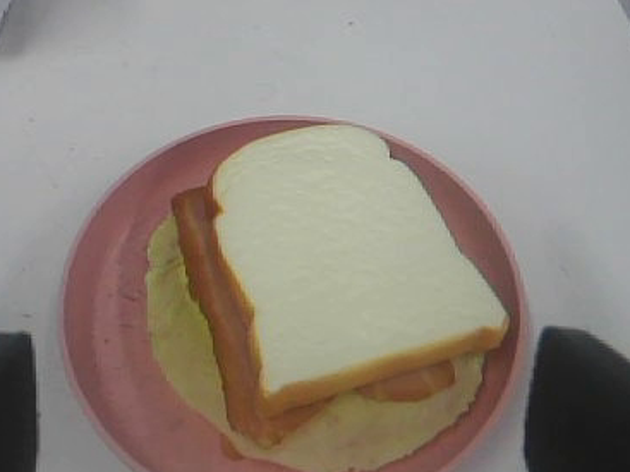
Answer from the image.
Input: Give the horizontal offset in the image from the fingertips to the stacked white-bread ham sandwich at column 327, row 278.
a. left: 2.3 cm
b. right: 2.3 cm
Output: b.
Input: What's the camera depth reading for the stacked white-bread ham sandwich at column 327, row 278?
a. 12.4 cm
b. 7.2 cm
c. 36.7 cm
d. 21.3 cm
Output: c.
